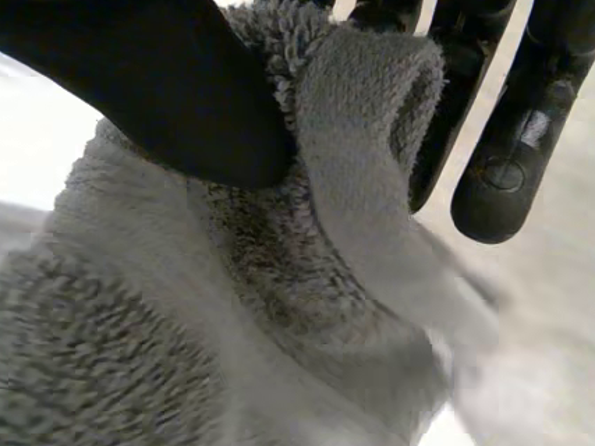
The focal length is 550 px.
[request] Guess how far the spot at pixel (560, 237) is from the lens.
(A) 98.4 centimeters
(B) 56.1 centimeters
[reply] (B) 56.1 centimeters
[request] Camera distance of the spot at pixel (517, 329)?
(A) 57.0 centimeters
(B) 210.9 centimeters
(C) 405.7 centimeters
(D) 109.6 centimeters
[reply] (A) 57.0 centimeters
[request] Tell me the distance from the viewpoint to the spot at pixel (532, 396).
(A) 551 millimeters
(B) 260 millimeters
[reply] (A) 551 millimeters
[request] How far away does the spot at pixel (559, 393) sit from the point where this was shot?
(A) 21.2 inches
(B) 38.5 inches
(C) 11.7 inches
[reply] (A) 21.2 inches
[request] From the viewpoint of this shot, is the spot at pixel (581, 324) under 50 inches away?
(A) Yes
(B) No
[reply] (A) Yes
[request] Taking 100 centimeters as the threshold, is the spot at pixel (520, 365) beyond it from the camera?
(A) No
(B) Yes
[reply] (A) No
